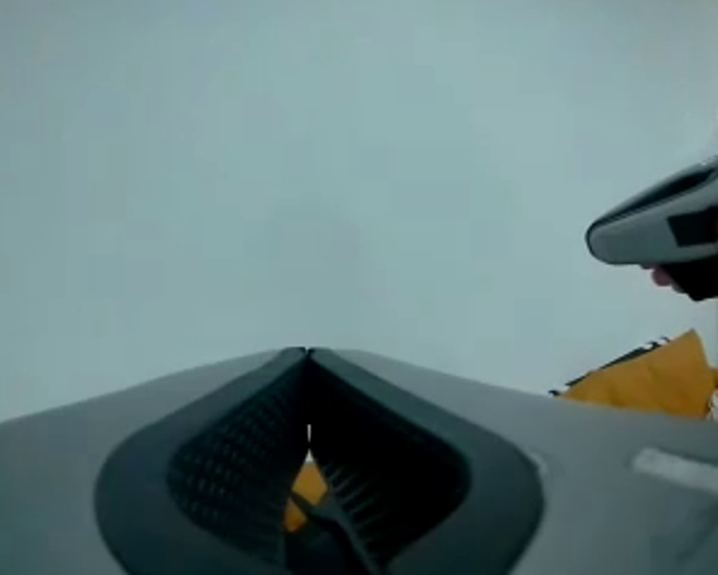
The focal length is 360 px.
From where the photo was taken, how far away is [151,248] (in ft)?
2.695

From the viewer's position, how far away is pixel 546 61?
3.460 feet

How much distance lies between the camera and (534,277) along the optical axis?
3.499ft

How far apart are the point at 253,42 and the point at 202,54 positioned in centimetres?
15.2

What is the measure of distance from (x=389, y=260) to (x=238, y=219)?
15.74 inches

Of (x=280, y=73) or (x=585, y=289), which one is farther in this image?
(x=585, y=289)

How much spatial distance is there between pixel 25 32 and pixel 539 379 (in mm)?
1898

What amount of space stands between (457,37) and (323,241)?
0.789 meters

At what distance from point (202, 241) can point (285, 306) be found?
261mm

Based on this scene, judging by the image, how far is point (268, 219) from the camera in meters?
0.885

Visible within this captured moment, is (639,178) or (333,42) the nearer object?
(333,42)

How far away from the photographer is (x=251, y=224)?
876 millimetres

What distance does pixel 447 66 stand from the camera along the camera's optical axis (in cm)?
97.2

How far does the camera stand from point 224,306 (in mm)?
875

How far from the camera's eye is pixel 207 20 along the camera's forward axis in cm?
80.0

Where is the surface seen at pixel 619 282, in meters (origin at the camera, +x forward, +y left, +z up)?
(1.149, -0.880, -0.028)

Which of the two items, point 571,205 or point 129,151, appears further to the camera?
point 571,205

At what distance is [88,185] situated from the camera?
2.514 ft

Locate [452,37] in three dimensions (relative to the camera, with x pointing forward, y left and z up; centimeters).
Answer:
(97.1, -32.2, 77.2)

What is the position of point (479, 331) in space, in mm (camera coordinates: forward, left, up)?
(1031, -330, -128)

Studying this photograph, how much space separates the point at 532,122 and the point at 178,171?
1079mm
